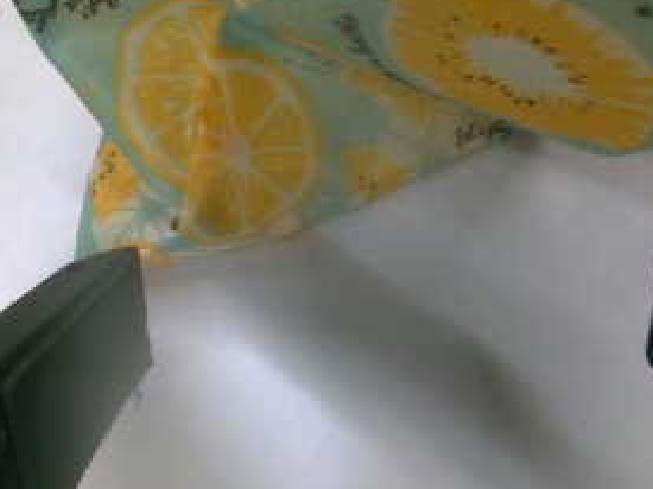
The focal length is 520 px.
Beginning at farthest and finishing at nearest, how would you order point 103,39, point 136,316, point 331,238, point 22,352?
1. point 331,238
2. point 103,39
3. point 136,316
4. point 22,352

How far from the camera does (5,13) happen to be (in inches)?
8.64

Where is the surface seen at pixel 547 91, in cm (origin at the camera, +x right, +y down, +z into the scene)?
(3.8, -2.6, 8.5)

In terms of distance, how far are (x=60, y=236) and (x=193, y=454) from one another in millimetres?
86

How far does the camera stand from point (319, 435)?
0.470ft

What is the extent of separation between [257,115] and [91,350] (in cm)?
7.4

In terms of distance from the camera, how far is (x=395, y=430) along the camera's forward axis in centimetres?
14.1

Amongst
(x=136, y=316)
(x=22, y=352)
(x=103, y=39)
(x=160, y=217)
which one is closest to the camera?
(x=22, y=352)

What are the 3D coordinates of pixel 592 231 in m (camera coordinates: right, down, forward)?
(0.082, -0.004, 0.155)

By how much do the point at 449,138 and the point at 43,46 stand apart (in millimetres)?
111

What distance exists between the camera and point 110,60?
0.120 metres

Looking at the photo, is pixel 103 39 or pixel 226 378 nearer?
pixel 103 39

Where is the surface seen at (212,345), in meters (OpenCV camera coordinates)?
(-0.034, 0.030, 0.156)

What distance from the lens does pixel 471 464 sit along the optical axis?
13.6 centimetres

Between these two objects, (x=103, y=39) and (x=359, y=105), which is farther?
(x=359, y=105)

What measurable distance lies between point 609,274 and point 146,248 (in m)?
0.133

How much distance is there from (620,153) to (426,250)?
0.074m

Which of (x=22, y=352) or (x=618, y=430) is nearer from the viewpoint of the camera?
(x=22, y=352)

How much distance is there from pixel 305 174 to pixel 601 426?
0.344 feet

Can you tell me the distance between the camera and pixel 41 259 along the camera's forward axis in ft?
0.567

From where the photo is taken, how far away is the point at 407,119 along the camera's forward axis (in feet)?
0.490

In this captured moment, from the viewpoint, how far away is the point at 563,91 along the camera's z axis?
8.3 cm

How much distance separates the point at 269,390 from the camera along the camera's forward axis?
0.490 feet
